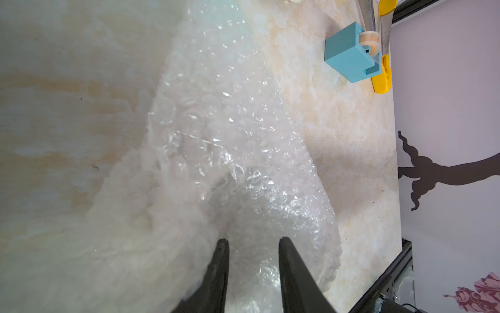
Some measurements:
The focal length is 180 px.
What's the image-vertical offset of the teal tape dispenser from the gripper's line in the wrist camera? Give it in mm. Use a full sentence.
In the tool frame, the up-or-down offset from the tool line to the teal tape dispenser is 89 mm up.
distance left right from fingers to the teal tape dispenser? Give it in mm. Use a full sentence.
For the fingers to line up with the teal tape dispenser, the hand should shift 174 mm right.
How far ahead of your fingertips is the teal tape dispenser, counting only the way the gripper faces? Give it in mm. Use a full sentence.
Only counting the approach direction, the teal tape dispenser is forward of the fingertip plane by 287 mm.
